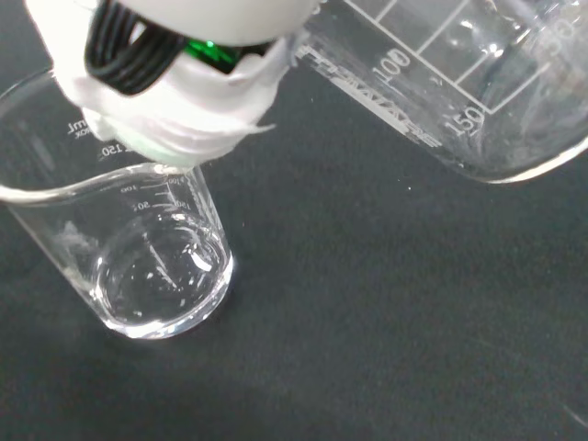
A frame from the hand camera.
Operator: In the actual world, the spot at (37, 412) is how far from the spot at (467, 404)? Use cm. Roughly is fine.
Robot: 17
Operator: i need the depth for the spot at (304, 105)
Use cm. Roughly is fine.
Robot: 33
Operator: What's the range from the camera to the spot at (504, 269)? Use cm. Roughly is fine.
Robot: 25
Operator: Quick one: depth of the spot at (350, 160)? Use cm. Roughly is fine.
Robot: 30
